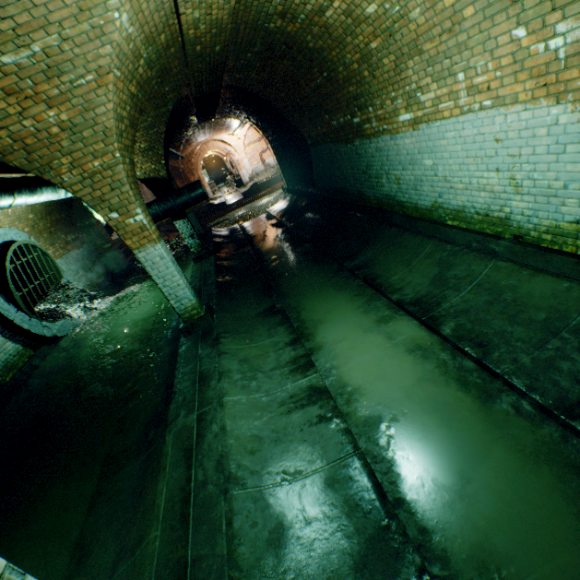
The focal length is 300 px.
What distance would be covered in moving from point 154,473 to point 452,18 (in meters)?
6.03

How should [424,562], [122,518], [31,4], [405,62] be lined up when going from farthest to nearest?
[405,62] → [122,518] → [31,4] → [424,562]

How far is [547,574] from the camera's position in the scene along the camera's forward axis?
1.94m

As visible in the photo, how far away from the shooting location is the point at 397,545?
2246 millimetres

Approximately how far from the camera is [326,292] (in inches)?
241

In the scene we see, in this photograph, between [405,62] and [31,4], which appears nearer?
[31,4]

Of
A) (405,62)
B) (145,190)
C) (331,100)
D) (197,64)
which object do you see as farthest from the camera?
(145,190)

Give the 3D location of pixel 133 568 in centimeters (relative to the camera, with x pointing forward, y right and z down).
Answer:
(264, -141, 251)

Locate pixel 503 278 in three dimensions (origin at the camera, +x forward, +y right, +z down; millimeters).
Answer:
(3908, 2837, -145)

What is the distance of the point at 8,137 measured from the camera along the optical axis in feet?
11.8

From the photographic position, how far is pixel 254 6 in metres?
4.50

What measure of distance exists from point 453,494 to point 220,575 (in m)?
1.97

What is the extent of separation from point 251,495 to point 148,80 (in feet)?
20.0

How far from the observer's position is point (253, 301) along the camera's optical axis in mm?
6695

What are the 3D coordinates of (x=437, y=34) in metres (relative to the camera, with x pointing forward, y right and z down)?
(3.47, 1.73, -2.99)

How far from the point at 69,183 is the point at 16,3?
2.11 metres

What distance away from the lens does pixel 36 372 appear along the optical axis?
741 centimetres

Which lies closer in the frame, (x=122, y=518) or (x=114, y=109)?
(x=122, y=518)

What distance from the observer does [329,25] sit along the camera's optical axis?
14.9 feet

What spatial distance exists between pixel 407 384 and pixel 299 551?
203 cm

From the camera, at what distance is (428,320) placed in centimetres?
415

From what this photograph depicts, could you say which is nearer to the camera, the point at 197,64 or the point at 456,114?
the point at 456,114

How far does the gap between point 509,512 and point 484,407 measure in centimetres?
94
